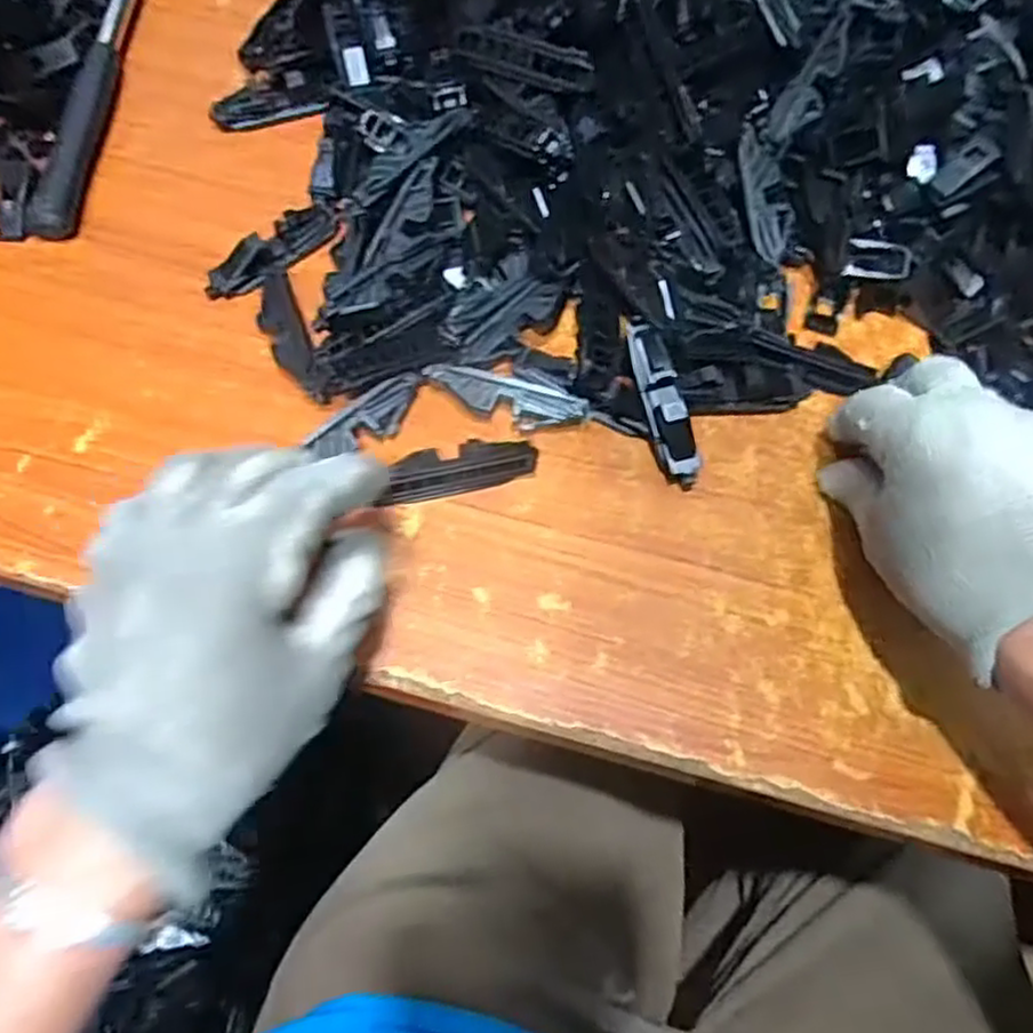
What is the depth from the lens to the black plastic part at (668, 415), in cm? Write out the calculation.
Opposite edges: (642, 323), (686, 488)
Real size across the line of sight ≈ 8.0 cm
Size in the image = √((686 - 642)² + (488 - 323)²) = 171 px
Focal length ≈ 800 px
Depth = focal length · real size / size in the image = 800 · 8.0 / 171 = 37.4 cm
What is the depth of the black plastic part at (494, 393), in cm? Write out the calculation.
Opposite edges: (422, 375), (586, 419)
Real size across the line of sight ≈ 8.2 cm
Size in the image = √((586 - 422)² + (419 - 375)²) = 170 px
Depth = focal length · real size / size in the image = 800 · 8.2 / 170 = 38.6 cm
